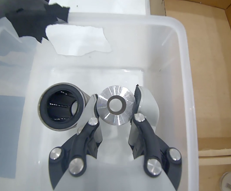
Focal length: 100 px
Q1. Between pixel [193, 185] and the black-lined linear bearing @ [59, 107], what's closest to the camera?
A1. Pixel [193, 185]

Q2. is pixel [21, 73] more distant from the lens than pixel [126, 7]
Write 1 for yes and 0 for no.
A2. 0

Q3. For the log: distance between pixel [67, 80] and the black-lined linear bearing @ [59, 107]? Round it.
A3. About 7 centimeters

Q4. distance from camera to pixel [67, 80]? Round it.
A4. About 19 centimeters

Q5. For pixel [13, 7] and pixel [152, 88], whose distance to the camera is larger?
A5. Pixel [13, 7]

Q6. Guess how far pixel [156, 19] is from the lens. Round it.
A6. About 10 centimeters

